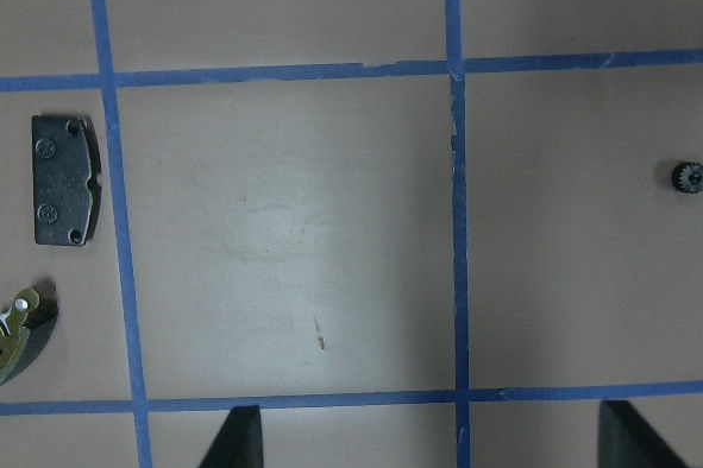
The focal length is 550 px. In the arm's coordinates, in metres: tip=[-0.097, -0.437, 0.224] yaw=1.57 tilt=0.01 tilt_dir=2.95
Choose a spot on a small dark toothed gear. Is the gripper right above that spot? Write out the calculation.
Small dark toothed gear: at (691, 174)
Going straight down, the gripper lands at: (403, 261)
Gap right in the picture: about 0.199 m
Gap up in the picture: about 0.059 m
Picture right, in the arm's axes = (cos(yaw), sin(yaw)) = (cos(1.57), sin(1.57)) = (0.001, 1.000)
Picture up, in the arm's axes = (-sin(yaw), cos(yaw)) = (-1.000, 0.001)
Move = gap right * picture right + gap up * picture up = 0.199 * (0.001, 1.000) + 0.059 * (-1.000, 0.001) = (-0.059, 0.199) m
Target = tip + move = (-0.097, -0.437) + (-0.059, 0.199) = (-0.156, -0.238) m
Length of the move = sqrt((-0.059)^2 + 0.199^2) = 0.208 m
Lined up (within 0.02 m)? 0.208 >= 0.02, so no
